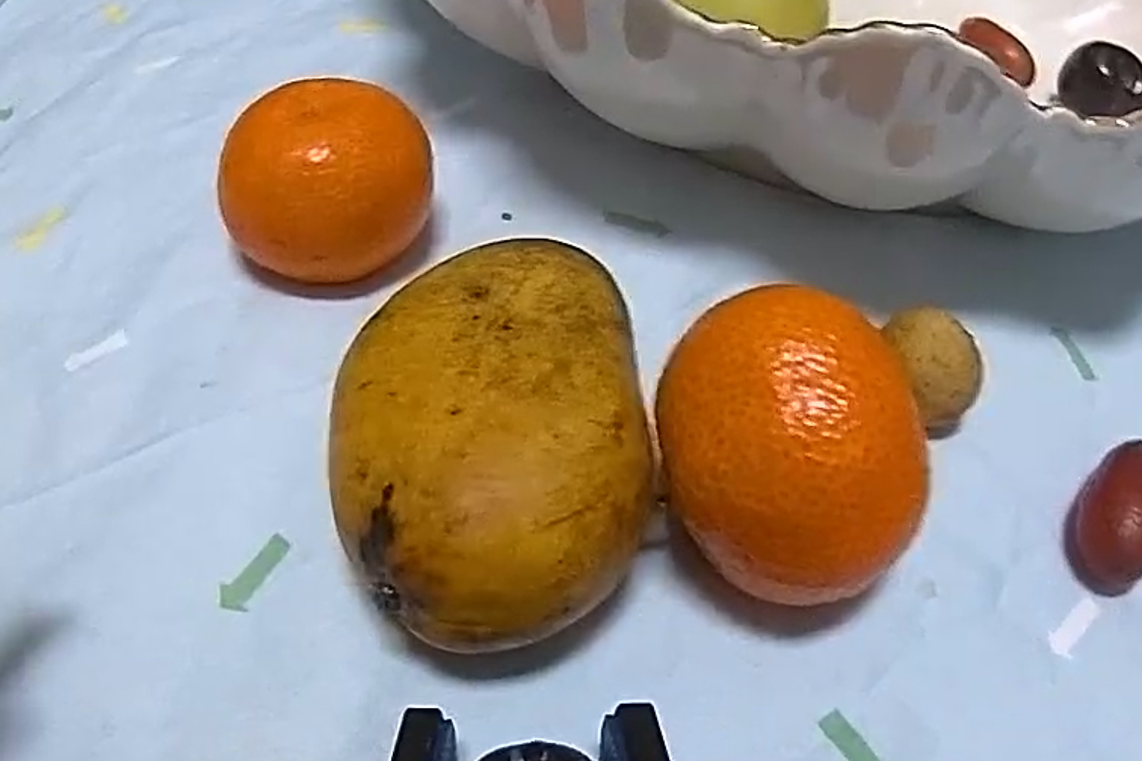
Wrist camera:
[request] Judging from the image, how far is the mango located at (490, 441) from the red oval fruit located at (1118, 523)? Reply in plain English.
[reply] As the crow flies, the mango located at (490, 441) to the red oval fruit located at (1118, 523) is 109 millimeters.
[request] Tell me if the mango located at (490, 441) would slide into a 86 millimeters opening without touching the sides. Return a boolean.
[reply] true
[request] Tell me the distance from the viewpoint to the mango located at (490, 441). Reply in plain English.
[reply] The picture puts the mango located at (490, 441) at a depth of 118 millimeters.
